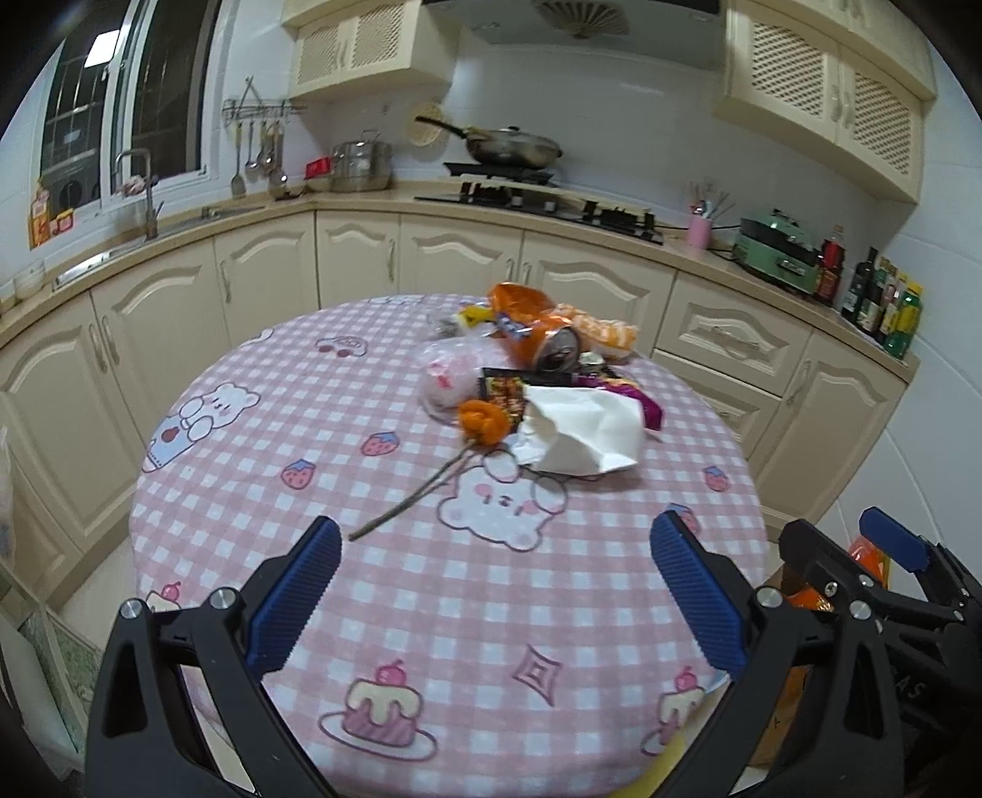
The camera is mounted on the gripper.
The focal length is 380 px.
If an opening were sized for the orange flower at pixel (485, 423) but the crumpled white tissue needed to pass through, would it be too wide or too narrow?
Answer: too narrow
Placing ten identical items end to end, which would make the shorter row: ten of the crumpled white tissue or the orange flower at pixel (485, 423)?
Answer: the orange flower
